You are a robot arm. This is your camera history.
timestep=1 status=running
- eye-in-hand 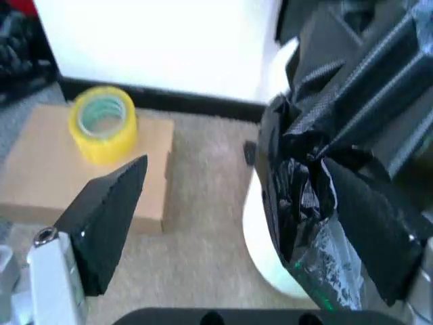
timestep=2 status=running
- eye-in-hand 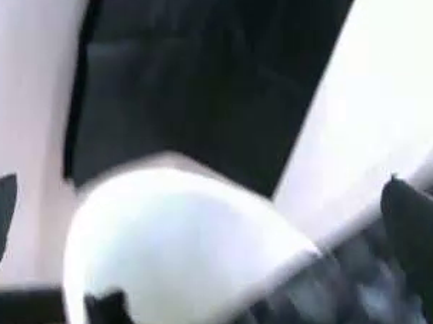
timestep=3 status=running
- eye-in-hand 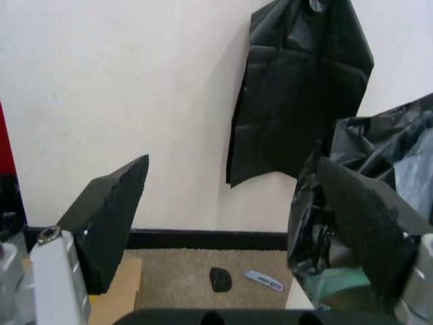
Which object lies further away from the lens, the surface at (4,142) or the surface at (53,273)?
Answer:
The surface at (4,142)
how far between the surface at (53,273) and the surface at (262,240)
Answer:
68.4 cm
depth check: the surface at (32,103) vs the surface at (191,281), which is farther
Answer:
The surface at (191,281)
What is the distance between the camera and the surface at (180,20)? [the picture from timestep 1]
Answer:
44.5 cm
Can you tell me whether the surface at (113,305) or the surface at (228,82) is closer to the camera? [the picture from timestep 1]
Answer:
The surface at (113,305)
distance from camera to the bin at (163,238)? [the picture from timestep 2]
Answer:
43.4 cm
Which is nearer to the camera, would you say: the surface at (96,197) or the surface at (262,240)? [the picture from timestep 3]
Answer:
The surface at (96,197)
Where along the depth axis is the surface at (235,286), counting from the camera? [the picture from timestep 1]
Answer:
40.9 cm
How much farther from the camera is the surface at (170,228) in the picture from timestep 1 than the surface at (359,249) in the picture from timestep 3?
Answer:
35.6 cm
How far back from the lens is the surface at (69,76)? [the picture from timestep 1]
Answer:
52.7 cm
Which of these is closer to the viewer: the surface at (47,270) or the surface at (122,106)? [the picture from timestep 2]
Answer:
The surface at (122,106)
